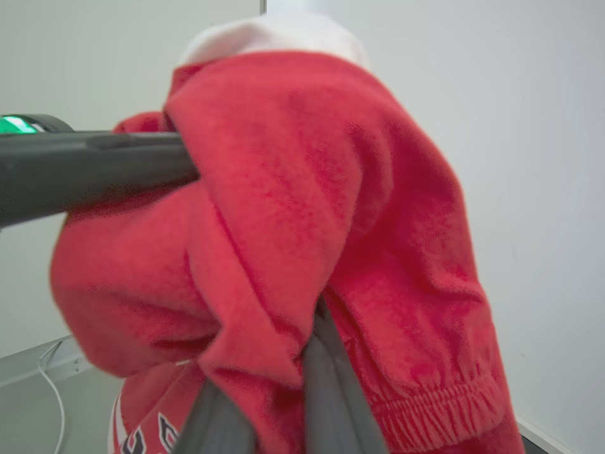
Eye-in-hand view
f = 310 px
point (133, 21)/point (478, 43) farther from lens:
Point (133, 21)
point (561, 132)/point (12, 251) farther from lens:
Point (12, 251)
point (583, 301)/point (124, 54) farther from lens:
Point (124, 54)
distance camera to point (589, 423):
0.39 m
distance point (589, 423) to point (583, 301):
0.16 m
